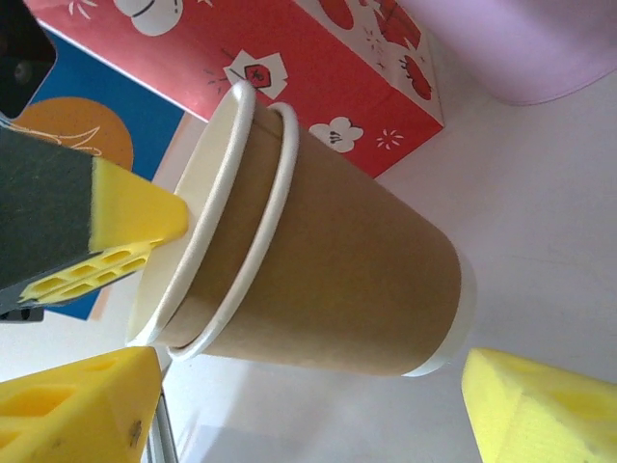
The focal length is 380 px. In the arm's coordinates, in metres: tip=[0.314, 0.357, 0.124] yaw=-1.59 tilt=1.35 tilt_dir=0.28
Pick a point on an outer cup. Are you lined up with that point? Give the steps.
Outer cup: at (357, 280)
Where the gripper would land if it went straight down: (312, 367)
Gap right in the picture: about 0.015 m
Gap up in the picture: about 0.019 m
Picture right, in the arm's axes = (cos(yaw), sin(yaw)) = (cos(-1.59), sin(-1.59)) = (-0.019, -1.000)
Picture up, in the arm's axes = (-sin(yaw), cos(yaw)) = (1.000, -0.019)
Move = gap right * picture right + gap up * picture up = 0.015 * (-0.019, -1.000) + 0.019 * (1.000, -0.019) = (0.019, -0.015) m
Goal = tip + move = (0.314, 0.357) + (0.019, -0.015) = (0.333, 0.342) m
Distance to move = sqrt(0.019^2 + (-0.015)^2) = 0.024 m
Lined up (within 0.02 m)? 0.024 >= 0.02, so no
